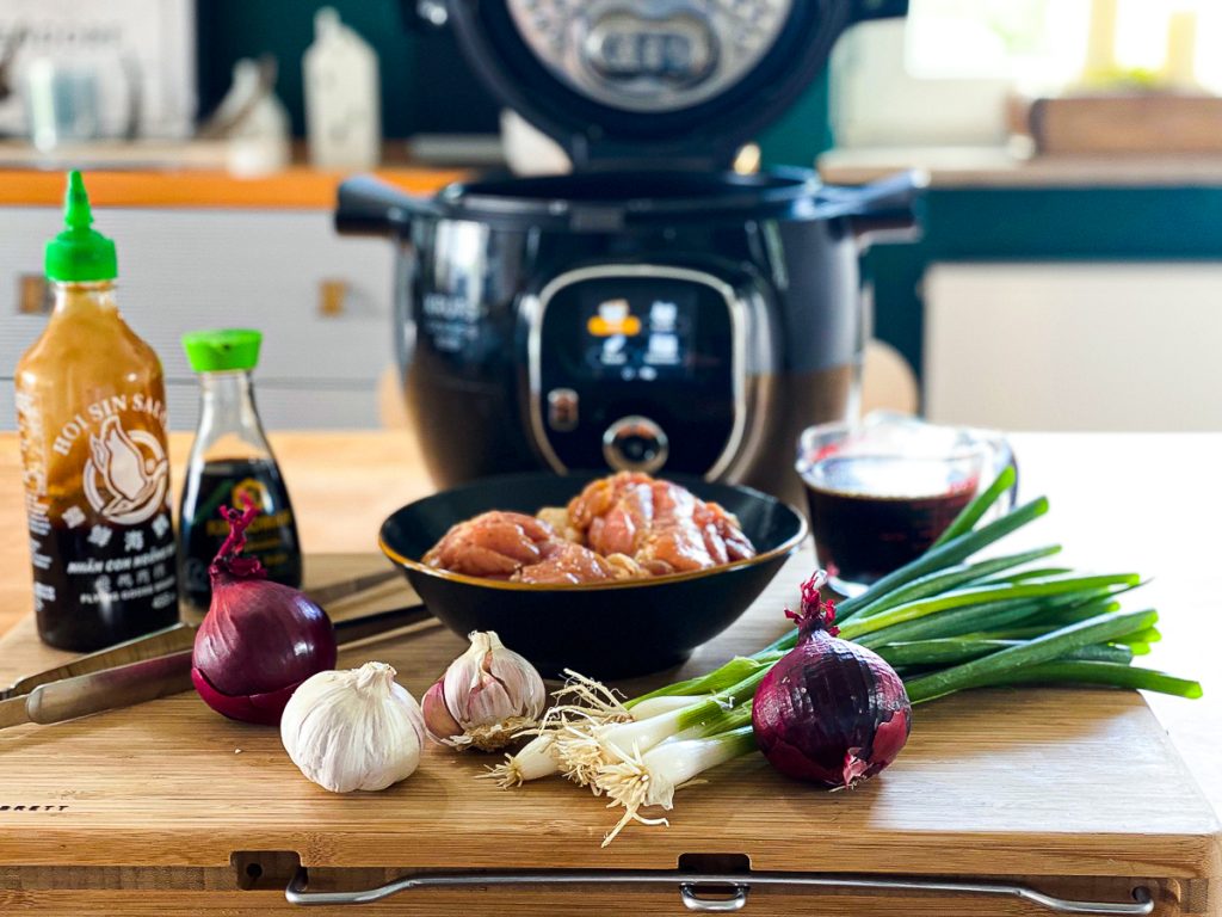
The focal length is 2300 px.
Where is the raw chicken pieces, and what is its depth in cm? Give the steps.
Pixel: (598, 536)
Opposite edges: (424, 555), (736, 523)
Size in pixels = √((736 − 424)² + (555 − 523)²) = 314 px
True size ≈ 14.9 cm
Depth = focal length × true size ÷ size in pixels = 2300 × 14.9 ÷ 314 = 109.1 cm
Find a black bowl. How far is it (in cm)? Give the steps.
Pixel: (592, 609)
Opposite edges: (383, 551), (767, 583)
Size in pixels = √((767 − 383)² + (583 − 551)²) = 385 px
True size ≈ 17.8 cm
Depth = focal length × true size ÷ size in pixels = 2300 × 17.8 ÷ 385 = 106.3 cm
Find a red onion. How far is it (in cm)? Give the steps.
Pixel: (254, 635)
Opposite edges: (247, 504), (264, 721)
Size in pixels = √((264 − 247)² + (721 − 504)²) = 218 px
True size ≈ 9.7 cm
Depth = focal length × true size ÷ size in pixels = 2300 × 9.7 ÷ 218 = 102.3 cm
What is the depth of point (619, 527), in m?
1.10
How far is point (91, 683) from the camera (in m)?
1.04
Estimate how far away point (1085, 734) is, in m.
1.02
